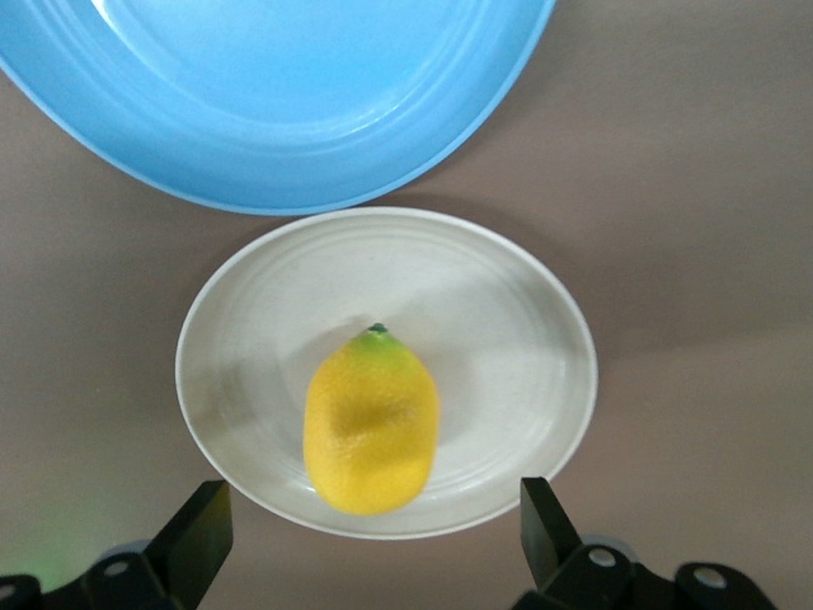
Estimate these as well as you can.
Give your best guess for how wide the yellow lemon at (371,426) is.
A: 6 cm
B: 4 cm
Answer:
A
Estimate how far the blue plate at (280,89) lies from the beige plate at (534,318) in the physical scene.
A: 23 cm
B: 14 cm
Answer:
B
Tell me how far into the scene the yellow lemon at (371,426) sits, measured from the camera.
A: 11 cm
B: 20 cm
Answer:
B
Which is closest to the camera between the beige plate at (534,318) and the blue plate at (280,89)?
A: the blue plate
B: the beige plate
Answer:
A
